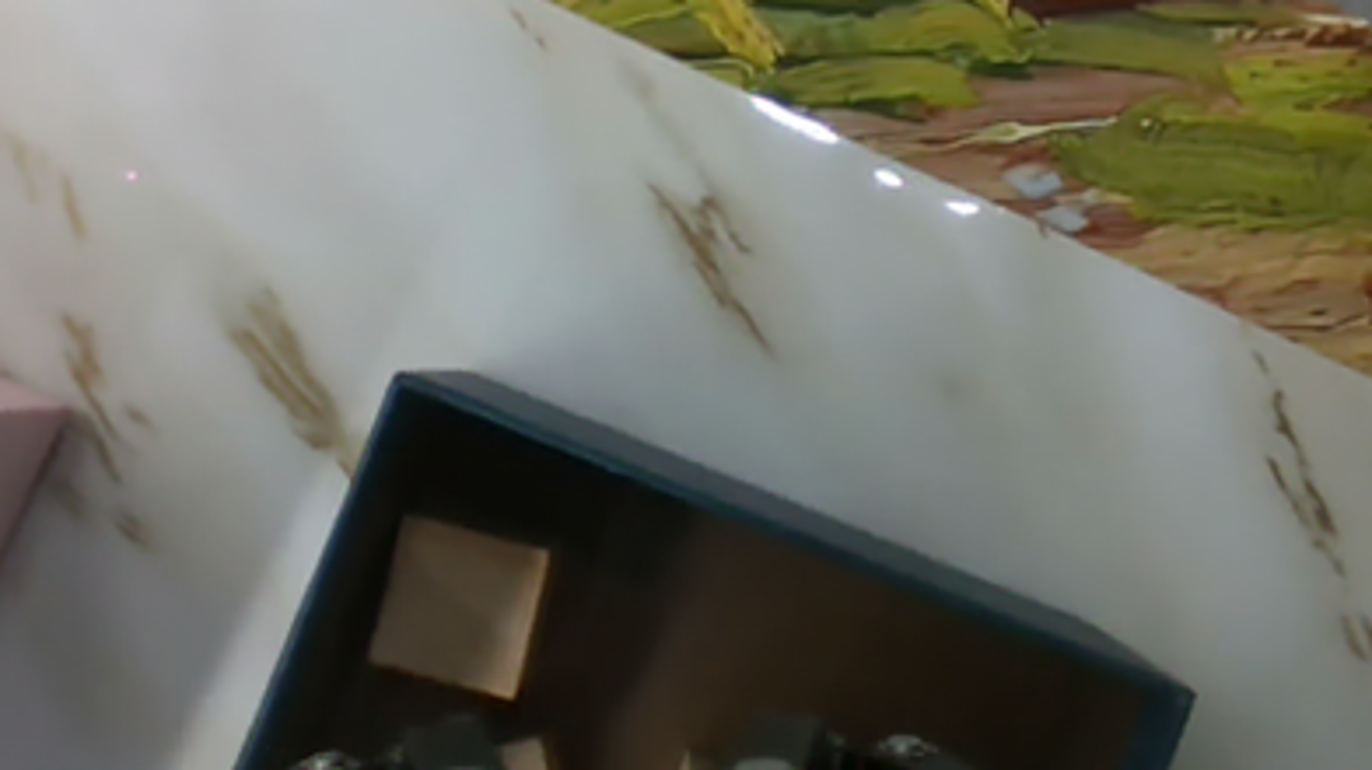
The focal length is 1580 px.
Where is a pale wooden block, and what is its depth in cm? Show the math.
Pixel: (456, 628)
Edges: (389, 587), (534, 627)
Size in the image = √((534 - 389)² + (627 - 587)²) = 150 px
Physical size ≈ 3.0 cm
Distance = focal length · physical size / size in the image = 1580 · 3.0 / 150 = 31.6 cm
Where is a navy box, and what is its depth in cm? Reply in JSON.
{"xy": [726, 610], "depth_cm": 33.9}
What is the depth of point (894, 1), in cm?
34.4
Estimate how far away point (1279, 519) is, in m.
0.34
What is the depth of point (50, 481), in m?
0.35
